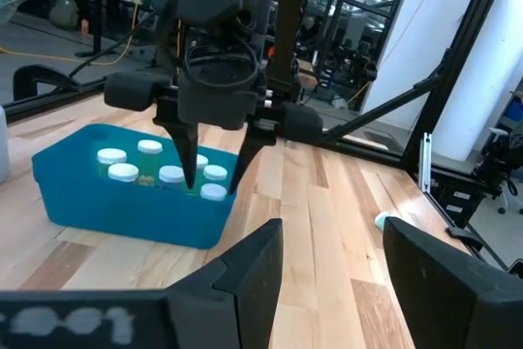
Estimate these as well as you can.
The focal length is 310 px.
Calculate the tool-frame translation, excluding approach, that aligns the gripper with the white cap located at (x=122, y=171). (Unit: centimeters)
left: 19.8 centimeters, down: 4.6 centimeters

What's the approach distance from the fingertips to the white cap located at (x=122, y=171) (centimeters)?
20.0 centimeters

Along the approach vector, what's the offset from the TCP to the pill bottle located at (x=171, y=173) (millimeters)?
223 millimeters

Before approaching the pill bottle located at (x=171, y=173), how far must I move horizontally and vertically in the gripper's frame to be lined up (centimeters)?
left: 15.9 centimeters, down: 5.6 centimeters

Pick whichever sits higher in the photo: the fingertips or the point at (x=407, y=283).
the fingertips

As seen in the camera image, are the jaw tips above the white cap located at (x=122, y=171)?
no

